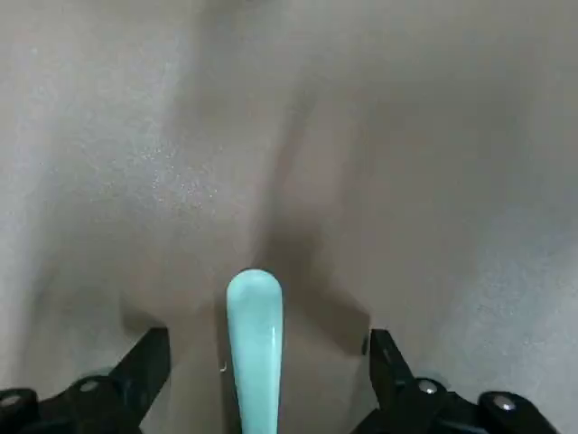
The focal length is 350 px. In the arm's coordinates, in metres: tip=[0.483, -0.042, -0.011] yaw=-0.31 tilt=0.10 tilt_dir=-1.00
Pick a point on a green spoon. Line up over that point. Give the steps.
Green spoon: at (256, 348)
Where the gripper would land: (272, 335)
Error right in the image ≈ -0.007 m
Error up in the image ≈ 0.004 m
Image right, in the arm's axes = (cos(yaw), sin(yaw)) = (cos(-0.31), sin(-0.31)) = (0.952, -0.305)
Image up, in the arm's axes = (-sin(yaw), cos(yaw)) = (0.305, 0.952)
Move = error right · image right + error up · image up = -0.007 · (0.952, -0.305) + 0.004 · (0.305, 0.952) = (-0.005, 0.006) m
Goal = tip + move = (0.483, -0.042) + (-0.005, 0.006) = (0.478, -0.036) m
Length of the move = √((-0.005)² + 0.006²) = 0.008 m
Already lined up (within 0.02 m)? 0.008 < 0.02, so yes
